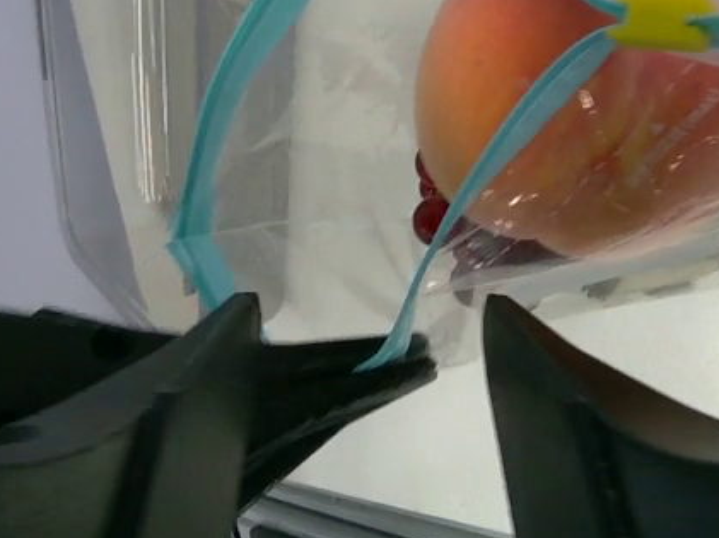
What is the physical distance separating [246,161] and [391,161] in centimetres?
13.4

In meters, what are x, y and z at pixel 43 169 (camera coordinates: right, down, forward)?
(-0.366, -0.115, 0.775)

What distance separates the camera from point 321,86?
1.403ft

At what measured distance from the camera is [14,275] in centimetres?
74.8

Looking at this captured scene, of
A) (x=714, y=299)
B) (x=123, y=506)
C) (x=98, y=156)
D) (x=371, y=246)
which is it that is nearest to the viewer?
(x=123, y=506)

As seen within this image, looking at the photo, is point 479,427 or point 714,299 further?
point 479,427

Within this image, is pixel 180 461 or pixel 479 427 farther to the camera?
pixel 479 427

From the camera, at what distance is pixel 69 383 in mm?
130

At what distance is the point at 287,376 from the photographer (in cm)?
15.6

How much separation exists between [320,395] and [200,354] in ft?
0.178

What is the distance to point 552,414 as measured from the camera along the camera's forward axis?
96mm

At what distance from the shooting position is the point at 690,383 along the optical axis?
0.280 m

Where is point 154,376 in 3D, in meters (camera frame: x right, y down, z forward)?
(-0.030, 0.016, 0.099)

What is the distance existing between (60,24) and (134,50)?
0.820 ft

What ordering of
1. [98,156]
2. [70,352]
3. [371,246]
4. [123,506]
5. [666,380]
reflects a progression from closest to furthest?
[123,506], [70,352], [666,380], [371,246], [98,156]

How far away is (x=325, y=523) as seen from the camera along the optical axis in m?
0.556

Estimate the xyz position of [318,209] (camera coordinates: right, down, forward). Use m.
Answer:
(-0.028, -0.042, 0.464)

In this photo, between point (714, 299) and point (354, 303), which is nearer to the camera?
point (714, 299)

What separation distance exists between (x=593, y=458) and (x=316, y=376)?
3.52 inches

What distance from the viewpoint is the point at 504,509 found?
15.23 inches

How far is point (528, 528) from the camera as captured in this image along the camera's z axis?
11.2 centimetres

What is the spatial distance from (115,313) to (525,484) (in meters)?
0.759

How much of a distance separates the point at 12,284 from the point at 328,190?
0.473 meters
